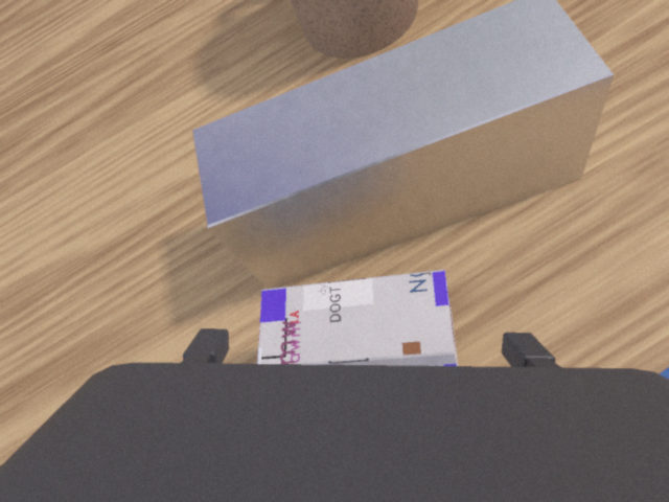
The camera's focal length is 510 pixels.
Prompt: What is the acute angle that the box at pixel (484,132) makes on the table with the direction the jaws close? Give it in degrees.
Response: 16

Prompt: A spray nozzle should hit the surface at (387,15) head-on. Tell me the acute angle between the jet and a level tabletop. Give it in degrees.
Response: 2

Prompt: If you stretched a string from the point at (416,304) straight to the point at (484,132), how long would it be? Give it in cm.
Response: 8

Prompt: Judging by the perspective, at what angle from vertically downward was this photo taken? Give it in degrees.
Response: 30

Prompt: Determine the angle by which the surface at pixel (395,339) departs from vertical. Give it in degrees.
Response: 90

